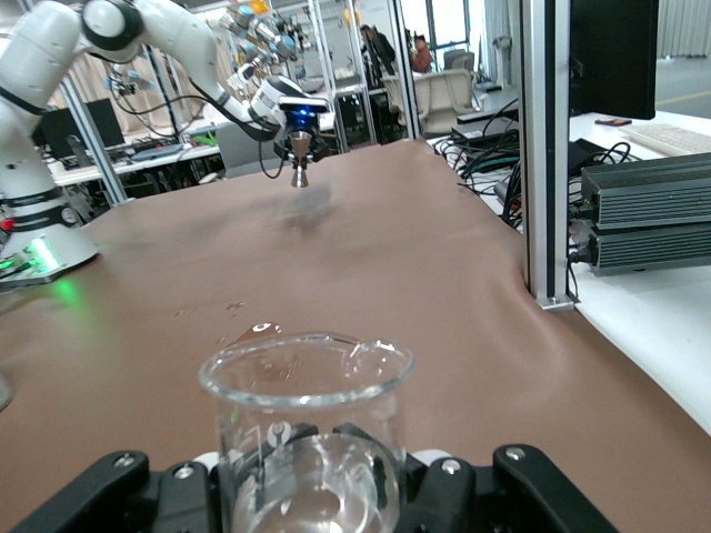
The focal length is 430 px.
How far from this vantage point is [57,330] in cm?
76.7

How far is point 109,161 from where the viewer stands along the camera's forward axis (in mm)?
1607

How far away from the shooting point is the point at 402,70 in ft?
5.032

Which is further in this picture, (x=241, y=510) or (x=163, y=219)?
(x=163, y=219)

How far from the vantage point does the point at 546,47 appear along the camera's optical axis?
41.1cm

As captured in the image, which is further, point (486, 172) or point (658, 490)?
point (486, 172)

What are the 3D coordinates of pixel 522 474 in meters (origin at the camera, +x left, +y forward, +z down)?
(-0.038, 0.098, 0.048)

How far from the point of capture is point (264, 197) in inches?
51.55

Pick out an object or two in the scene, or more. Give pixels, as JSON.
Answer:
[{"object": "cup", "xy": [306, 429]}]

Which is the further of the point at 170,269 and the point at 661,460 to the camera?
the point at 170,269

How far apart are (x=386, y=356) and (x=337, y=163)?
1.382 m

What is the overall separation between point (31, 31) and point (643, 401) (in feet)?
3.990

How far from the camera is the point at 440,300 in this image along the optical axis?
60.4 cm

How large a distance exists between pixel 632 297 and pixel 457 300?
0.219 m

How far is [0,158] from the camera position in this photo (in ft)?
2.941

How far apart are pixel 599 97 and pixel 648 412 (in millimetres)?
656

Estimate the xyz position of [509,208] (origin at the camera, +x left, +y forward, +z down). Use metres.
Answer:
(-0.286, 0.810, -0.113)

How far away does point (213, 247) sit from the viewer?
99.2 cm
